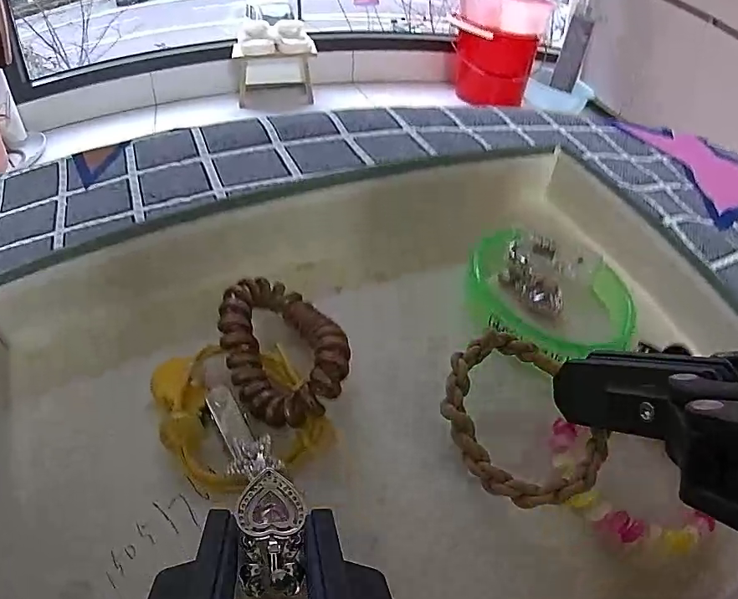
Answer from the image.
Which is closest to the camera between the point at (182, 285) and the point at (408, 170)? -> The point at (182, 285).
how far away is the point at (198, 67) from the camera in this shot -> Approx. 1642 mm.
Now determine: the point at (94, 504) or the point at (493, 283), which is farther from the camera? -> The point at (493, 283).
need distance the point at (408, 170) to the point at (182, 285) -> Approx. 109 mm.
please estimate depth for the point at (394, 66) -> Approx. 1859 mm.
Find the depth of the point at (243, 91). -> Approx. 1666 mm.
